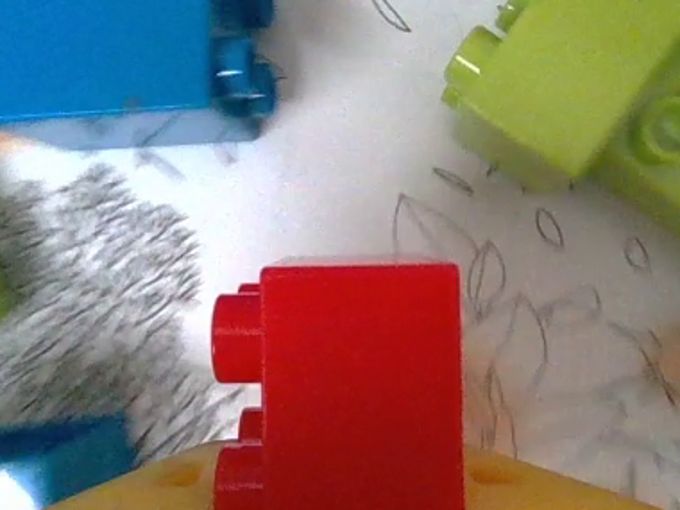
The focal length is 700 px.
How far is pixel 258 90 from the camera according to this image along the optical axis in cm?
11.1

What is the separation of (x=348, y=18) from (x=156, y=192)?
1.91 inches

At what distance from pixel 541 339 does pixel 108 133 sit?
0.082 meters

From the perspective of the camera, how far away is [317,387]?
0.065 metres

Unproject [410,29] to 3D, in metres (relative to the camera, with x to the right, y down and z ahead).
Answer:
(0.013, -0.041, 0.126)

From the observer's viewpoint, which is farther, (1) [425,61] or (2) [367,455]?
(1) [425,61]

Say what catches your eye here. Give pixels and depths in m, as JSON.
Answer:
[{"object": "red lego", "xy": [351, 435], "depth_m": 0.065}, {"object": "blue lego", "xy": [101, 24], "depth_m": 0.100}, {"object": "fern-print table", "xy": [342, 140], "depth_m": 0.128}]

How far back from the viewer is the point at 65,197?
0.439 feet

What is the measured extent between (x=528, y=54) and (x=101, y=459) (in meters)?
0.094

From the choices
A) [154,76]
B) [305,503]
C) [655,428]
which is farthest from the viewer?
[655,428]

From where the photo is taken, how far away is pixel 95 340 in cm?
13.3

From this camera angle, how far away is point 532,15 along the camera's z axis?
9.3 cm

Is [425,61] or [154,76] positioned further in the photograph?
[425,61]

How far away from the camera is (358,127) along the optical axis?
5.02 inches

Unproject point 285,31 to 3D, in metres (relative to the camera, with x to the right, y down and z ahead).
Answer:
(-0.010, -0.042, 0.129)

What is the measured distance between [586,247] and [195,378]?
0.074m

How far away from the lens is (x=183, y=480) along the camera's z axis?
81mm

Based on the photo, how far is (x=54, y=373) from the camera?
0.440 ft
